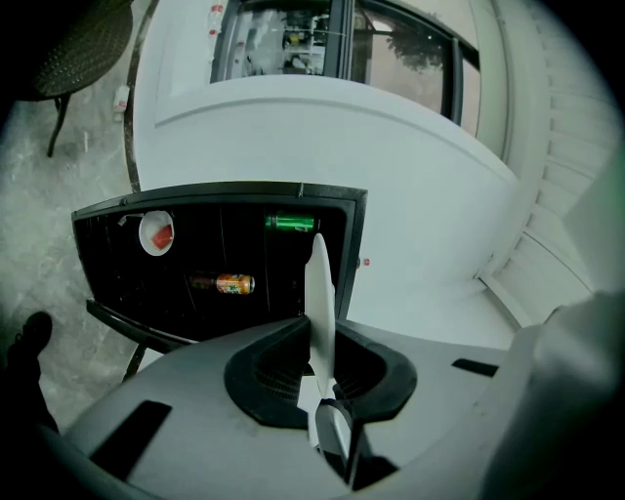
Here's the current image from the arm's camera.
Is the spot at pixel 268,219 further away from the camera than the spot at pixel 332,208?
Yes
i need the depth for the orange can at 228,283
A rough figure will do.
414 millimeters
Tell me the distance between the camera and the spot at pixel 383,286. A rough figure will do.
801 millimeters
